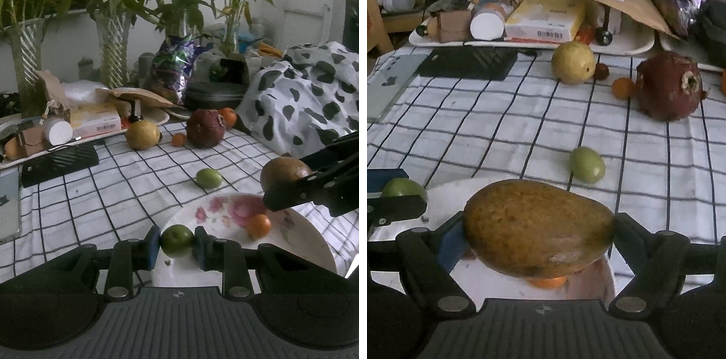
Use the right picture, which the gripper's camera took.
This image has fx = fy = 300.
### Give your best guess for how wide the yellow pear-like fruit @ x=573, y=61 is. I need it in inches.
2.1 inches.

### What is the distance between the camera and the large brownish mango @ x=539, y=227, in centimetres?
11.1 centimetres.

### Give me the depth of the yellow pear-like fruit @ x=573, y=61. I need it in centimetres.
34.1 centimetres.

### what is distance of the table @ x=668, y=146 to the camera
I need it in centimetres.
29.3 centimetres.

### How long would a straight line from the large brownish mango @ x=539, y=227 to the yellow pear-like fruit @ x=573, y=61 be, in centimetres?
26.6 centimetres.

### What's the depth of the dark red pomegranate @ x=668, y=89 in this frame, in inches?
11.0 inches.

